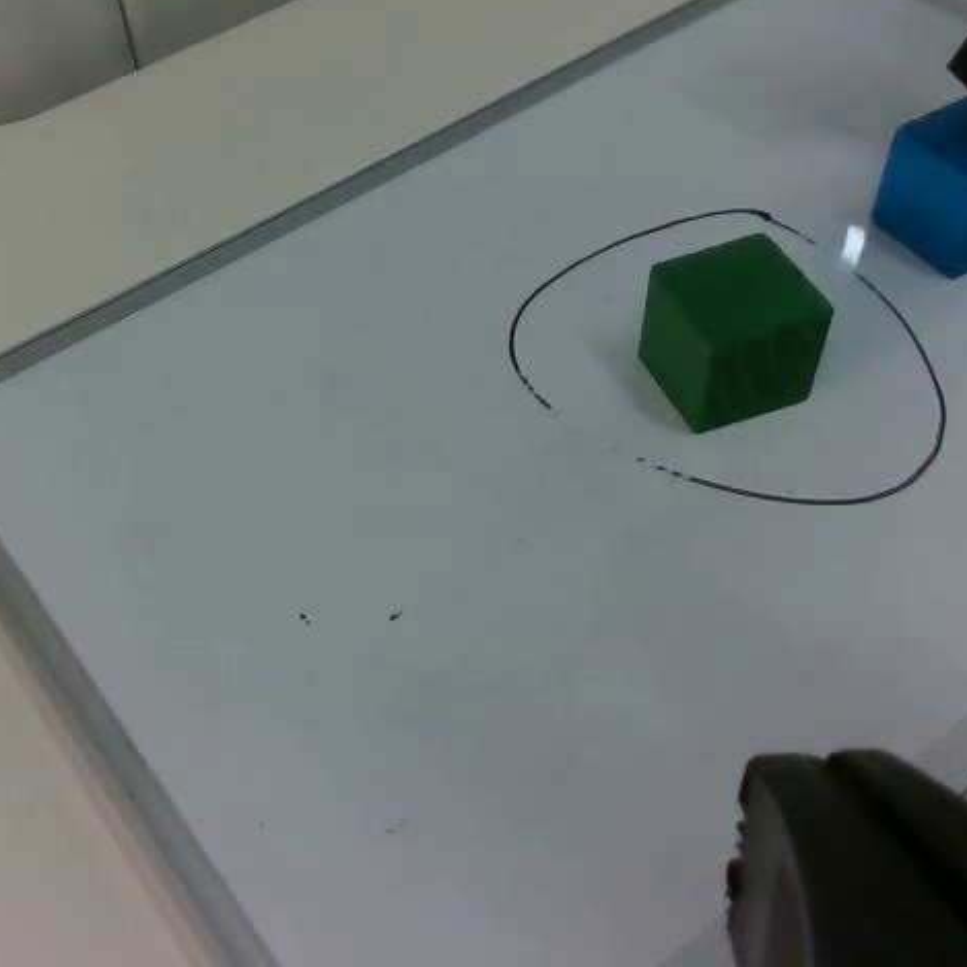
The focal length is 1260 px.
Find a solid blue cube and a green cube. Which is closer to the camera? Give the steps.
Solid blue cube: pixel (926, 205), depth ~ 53.3 cm
Green cube: pixel (735, 328), depth ~ 46.4 cm
Compare the depths: 46.4 < 53.3
Answer: green cube
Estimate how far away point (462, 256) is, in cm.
58.5
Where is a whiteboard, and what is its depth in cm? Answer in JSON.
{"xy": [423, 638], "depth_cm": 45.1}
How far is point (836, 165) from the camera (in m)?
0.597
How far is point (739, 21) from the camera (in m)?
0.686
